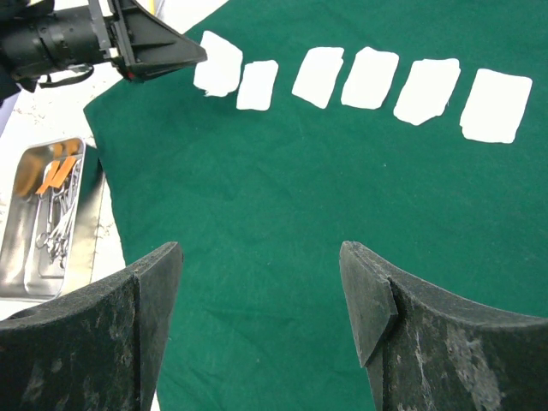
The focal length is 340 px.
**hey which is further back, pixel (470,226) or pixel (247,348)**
pixel (247,348)

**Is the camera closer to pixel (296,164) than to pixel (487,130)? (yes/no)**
no

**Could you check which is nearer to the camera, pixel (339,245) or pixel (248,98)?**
pixel (339,245)

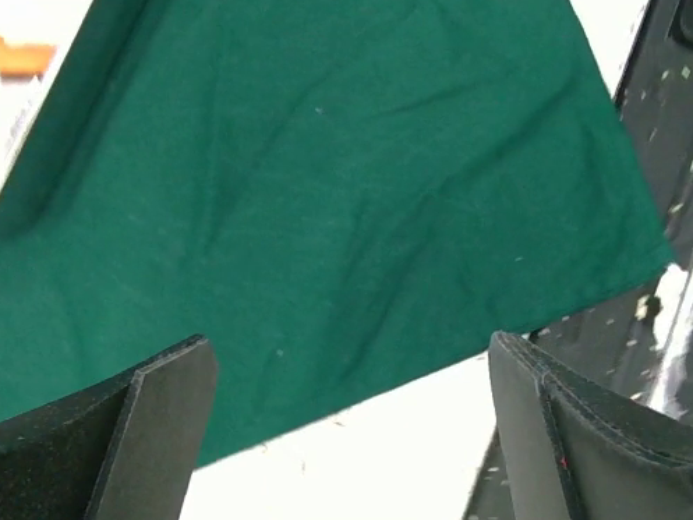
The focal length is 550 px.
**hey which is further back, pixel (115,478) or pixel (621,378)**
pixel (621,378)

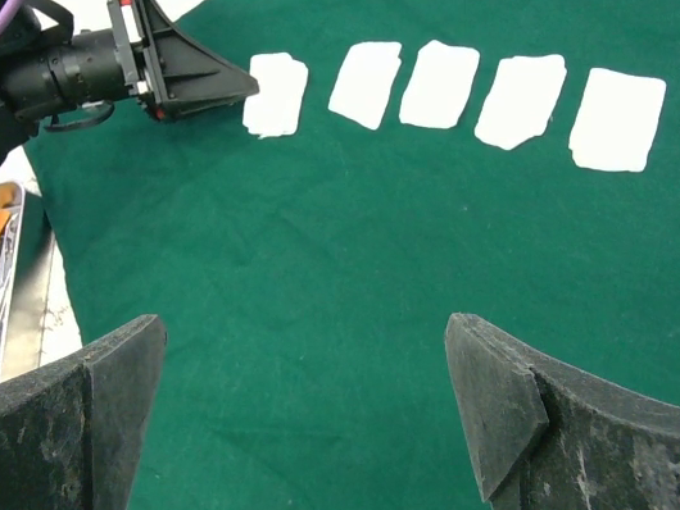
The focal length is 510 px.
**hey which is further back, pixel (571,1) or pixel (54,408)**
pixel (571,1)

